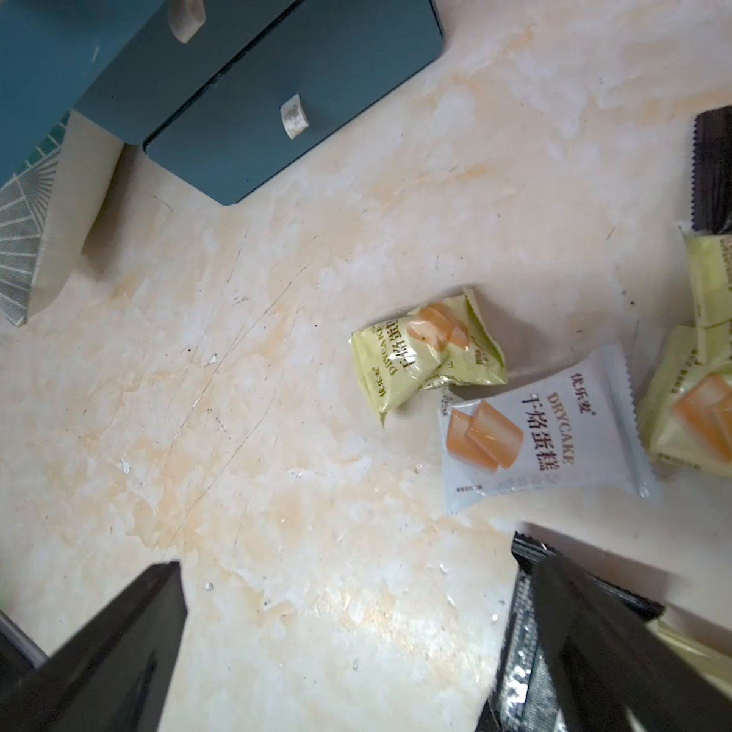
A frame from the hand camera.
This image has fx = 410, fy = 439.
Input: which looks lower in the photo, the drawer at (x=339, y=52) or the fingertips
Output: The fingertips
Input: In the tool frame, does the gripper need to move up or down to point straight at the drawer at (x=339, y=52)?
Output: Up
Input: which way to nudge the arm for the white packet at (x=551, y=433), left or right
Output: Right
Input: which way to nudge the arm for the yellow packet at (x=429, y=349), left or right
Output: Right
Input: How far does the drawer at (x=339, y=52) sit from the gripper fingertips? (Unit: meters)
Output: 0.25 m
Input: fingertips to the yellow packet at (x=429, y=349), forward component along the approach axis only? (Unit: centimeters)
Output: 11 cm
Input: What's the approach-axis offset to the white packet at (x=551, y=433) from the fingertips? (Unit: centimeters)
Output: 8 cm
